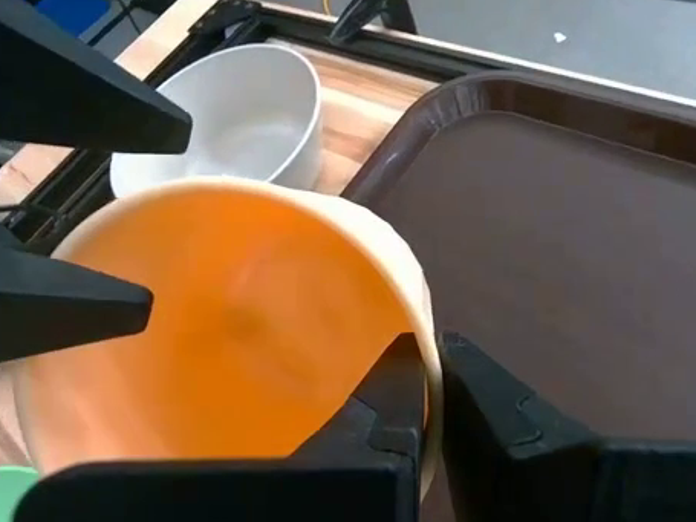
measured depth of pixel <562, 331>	27.3cm.
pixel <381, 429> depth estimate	6.3cm.
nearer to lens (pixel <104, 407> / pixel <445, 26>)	Pixel <104, 407>.
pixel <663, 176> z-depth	29.6cm.
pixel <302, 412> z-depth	13.9cm.
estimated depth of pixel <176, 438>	12.8cm.
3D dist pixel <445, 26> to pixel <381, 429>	184.5cm.
